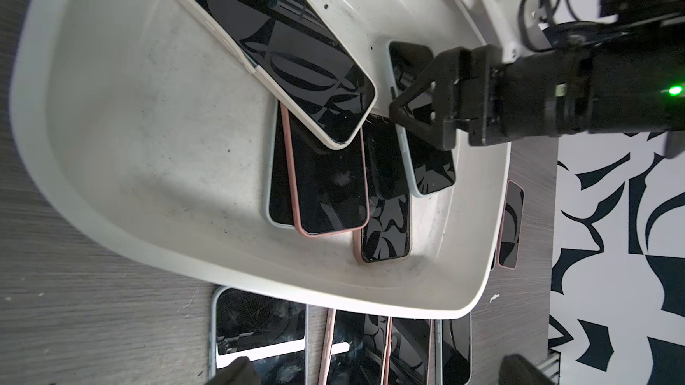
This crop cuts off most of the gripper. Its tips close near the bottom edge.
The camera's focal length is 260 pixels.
(1) How far to the side of the end effector does the pink-cased phone at 285,111 lie in cm? Count left as positive.
Solution: +6.8
(2) In the left-right direction, how far is the top phone at 287,46 from the fingers in cm? Count left as positive.
Solution: +6.2
(3) In the wrist camera image, does the gripper need to move up or down to point straight at the top phone at 287,46?
Solution: up
(4) quick one: wrist camera frame, up or down for the fingers to point at the pink-cased phone at 285,111
Solution: up
